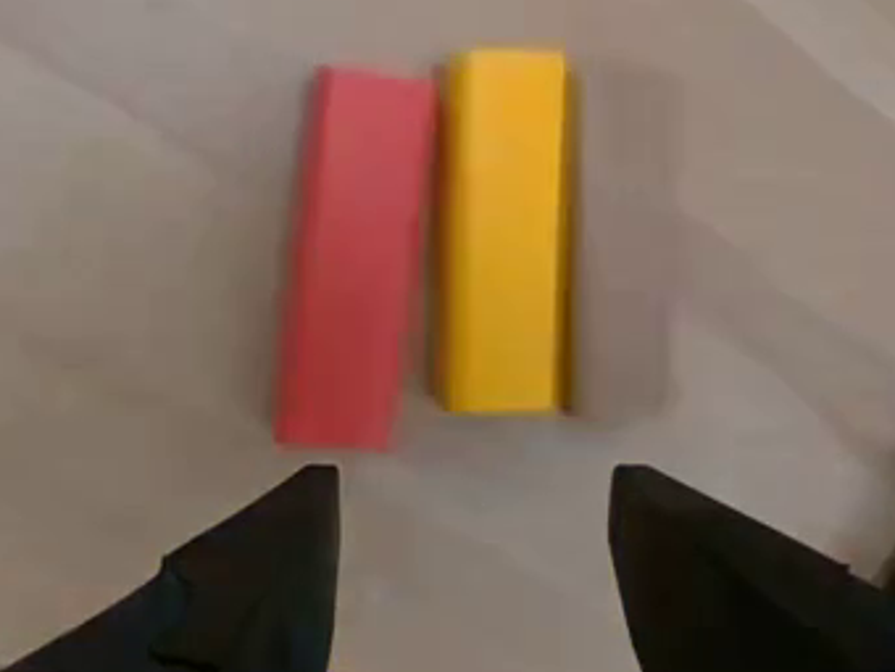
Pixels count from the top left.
Please report the up or down distance, in the wrist camera image, between the gripper's pointing line and the red block at pixel (356, 256). [inches]

0.4 inches up

From where this photo was taken, how far away is the red block at pixel (356, 256) (inches)?

7.0 inches

From the wrist camera, does the red block at pixel (356, 256) show up left or right of the gripper?

left

